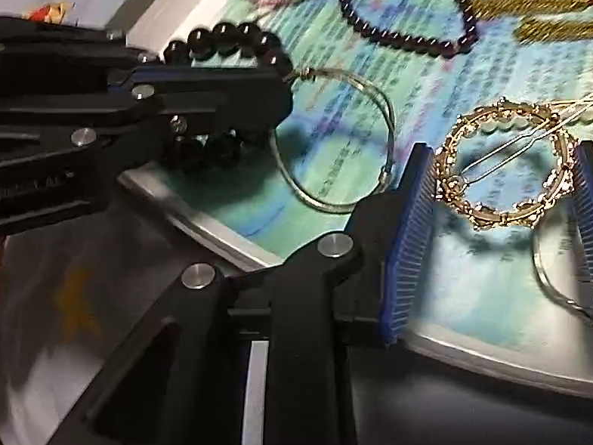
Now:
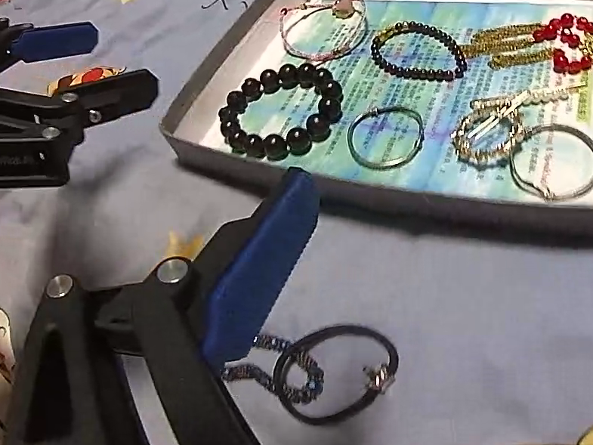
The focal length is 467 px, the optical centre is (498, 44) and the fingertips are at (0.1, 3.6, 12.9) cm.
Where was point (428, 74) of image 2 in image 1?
[416, 43]
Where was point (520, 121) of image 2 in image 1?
[562, 153]
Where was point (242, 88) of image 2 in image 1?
[165, 55]
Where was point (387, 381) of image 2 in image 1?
out of view
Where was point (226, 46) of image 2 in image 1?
out of view
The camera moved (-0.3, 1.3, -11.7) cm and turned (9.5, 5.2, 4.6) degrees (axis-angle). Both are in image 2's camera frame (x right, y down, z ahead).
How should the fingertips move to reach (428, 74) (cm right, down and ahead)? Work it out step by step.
Same point in image 1: (416, 43)
Lens distortion: small
Without the rotation = (416, 43) rotated by (-9.5, -5.2, -4.6) degrees = (373, 131)
Shift in y = 131 - 74 = 57 px
Pixels from centre = 131 - 44 = 87 px
Depth = (focal length * move down - pixels from centre * move ahead) / shift = (467 * 1.3 - 87 * (-11.7)) / 57 = (607.1 - (-1017.9)) / 57 = 1625 / 57 = 28.5 cm
Right of the camera = (x - centre x) * depth / focal length = (428 - 498) * 28.5 / 467 = -4.3 cm
Down from the camera = (y - centre y) * depth / focal length = (74 - 44) * 28.5 / 467 = 1.8 cm
From the fingertips = (right, down, depth) - fingertips = (-4.3, 1.8, 28.5) - (0.1, 3.6, 12.9) = (-4.4, -1.8, 15.6) cm
Between the fingers? no
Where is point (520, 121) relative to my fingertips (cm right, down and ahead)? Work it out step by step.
Same point in image 1: (562, 153)
Lens distortion: small
Without the rotation = (562, 153) rotated by (-9.5, -5.2, -4.6) degrees = (534, 233)
Shift in y = 233 - 121 = 112 px
Pixels from centre = 233 - 44 = 189 px
Depth = (focal length * move down - pixels from centre * move ahead) / shift = (467 * 1.3 - 189 * (-11.7)) / 112 = (607.1 - (-2211.3)) / 112 = 2818.4 / 112 = 25.2 cm
Right of the camera = (x - centre x) * depth / focal length = (520 - 498) * 25.2 / 467 = 1.2 cm
Down from the camera = (y - centre y) * depth / focal length = (121 - 44) * 25.2 / 467 = 4.2 cm
From the fingertips = (right, down, depth) - fingertips = (1.2, 4.2, 25.2) - (0.1, 3.6, 12.9) = (1.1, 0.6, 12.3) cm
Between the fingers? no
